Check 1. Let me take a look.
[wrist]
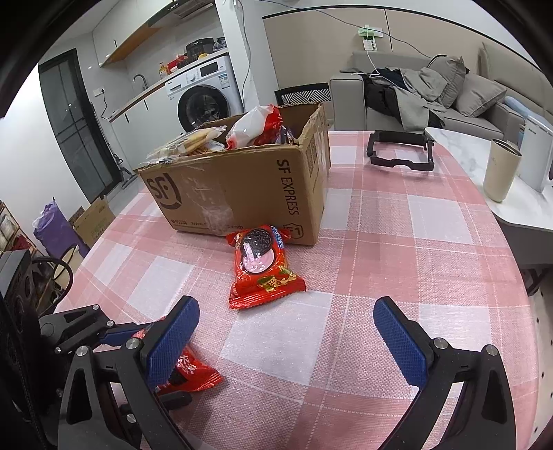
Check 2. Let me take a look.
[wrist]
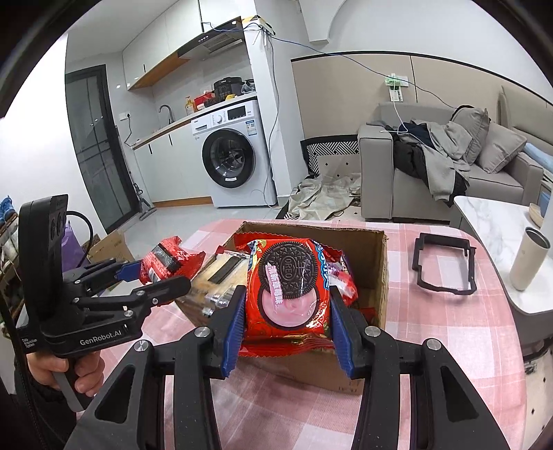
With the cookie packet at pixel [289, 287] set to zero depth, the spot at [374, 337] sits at -3.6 cm.
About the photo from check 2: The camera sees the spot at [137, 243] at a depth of 192.8 cm.
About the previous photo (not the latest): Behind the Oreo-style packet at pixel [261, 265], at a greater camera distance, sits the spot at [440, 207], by 4.7 cm.
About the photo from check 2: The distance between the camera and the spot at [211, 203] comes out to 234.9 cm.
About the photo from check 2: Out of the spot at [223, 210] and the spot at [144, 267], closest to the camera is the spot at [144, 267].
